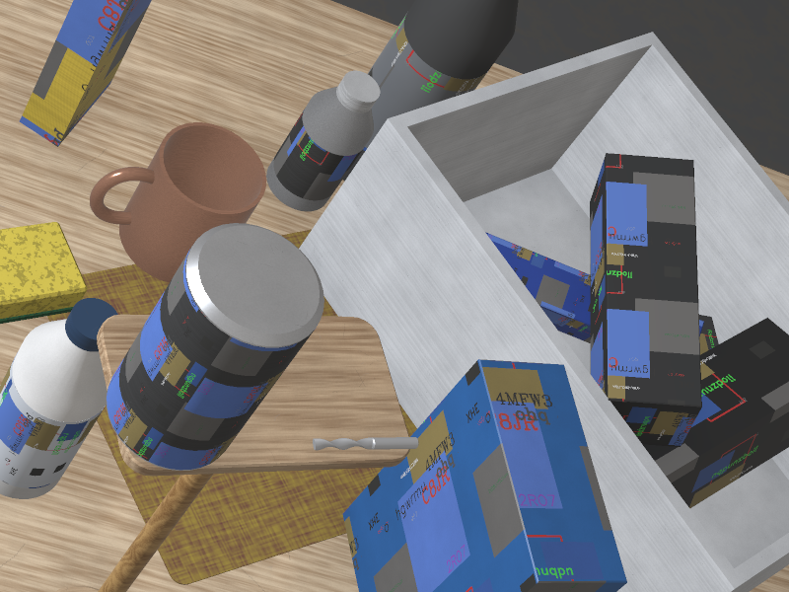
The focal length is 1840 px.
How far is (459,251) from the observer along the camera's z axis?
1.278 m

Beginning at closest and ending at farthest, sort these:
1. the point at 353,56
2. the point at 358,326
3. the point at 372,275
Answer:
the point at 358,326, the point at 372,275, the point at 353,56

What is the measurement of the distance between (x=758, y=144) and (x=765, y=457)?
4.783ft

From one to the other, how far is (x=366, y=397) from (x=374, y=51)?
674mm

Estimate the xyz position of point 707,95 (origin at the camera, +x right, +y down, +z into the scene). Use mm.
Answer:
(478, -306, 2800)

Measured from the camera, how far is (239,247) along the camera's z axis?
82.1cm

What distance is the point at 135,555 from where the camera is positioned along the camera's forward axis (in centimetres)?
106.6

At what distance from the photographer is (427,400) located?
1352mm

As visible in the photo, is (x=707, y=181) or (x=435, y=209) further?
(x=707, y=181)

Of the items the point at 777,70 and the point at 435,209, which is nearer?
the point at 435,209

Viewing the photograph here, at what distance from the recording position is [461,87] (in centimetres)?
139.0

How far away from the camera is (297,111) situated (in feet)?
4.933

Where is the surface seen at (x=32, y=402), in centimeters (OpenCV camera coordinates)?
(-22.0, 6.4, 111.2)

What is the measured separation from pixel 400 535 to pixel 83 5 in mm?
425

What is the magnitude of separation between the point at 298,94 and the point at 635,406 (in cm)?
44.0

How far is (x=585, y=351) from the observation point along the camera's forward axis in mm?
1487

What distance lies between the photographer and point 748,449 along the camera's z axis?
1.360m

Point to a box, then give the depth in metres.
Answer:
(490, 495), 1.120 metres
